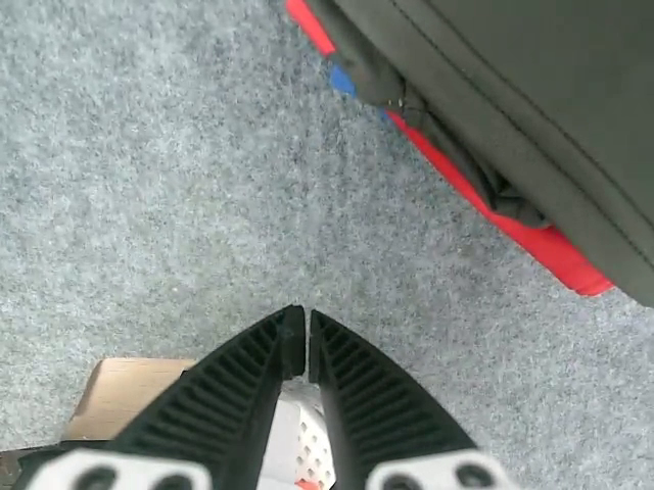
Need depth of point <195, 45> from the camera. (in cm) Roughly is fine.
18
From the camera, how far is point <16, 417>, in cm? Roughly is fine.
27
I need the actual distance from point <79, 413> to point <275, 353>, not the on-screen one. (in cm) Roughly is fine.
21
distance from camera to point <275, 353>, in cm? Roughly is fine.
11
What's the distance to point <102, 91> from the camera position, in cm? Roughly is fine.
19
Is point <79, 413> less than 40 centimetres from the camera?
yep
